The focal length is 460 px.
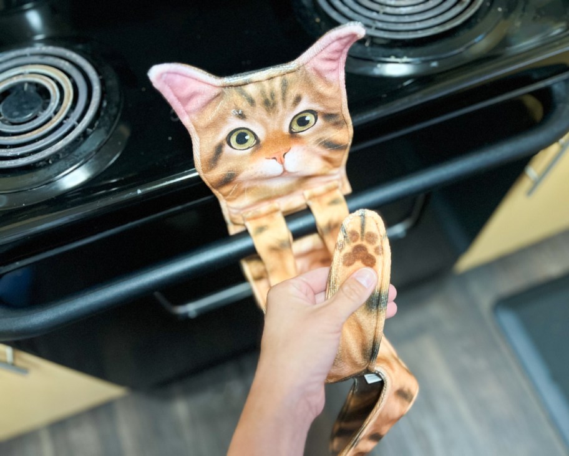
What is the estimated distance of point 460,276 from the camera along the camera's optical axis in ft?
3.61

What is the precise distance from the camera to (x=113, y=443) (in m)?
0.98

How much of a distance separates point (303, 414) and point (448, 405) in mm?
773

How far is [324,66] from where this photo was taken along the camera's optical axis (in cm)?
35

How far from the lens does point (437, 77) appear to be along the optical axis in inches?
17.2

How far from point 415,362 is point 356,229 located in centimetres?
76

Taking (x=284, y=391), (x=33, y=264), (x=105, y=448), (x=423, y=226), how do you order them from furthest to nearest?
(x=105, y=448)
(x=423, y=226)
(x=33, y=264)
(x=284, y=391)

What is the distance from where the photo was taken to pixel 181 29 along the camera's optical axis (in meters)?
0.51

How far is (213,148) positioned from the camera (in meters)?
0.36

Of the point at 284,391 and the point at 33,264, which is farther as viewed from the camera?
the point at 33,264

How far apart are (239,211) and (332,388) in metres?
0.67

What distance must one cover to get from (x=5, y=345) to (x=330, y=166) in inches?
16.4

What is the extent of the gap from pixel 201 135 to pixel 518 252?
39.7 inches

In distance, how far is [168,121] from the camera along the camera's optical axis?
435 mm

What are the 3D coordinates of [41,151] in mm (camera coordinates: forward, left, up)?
(420, 223, 70)

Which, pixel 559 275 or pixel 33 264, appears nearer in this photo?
pixel 33 264

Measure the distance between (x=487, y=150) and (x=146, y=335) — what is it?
1.59 feet

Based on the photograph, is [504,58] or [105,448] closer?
[504,58]

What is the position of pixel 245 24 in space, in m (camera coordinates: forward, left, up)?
(0.51, 0.04, 0.23)

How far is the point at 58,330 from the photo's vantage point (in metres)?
0.50

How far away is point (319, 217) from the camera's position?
43cm

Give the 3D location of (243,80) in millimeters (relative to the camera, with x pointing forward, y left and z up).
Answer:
(338, 30, 109)

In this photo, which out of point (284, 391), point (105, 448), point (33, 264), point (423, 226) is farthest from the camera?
point (105, 448)
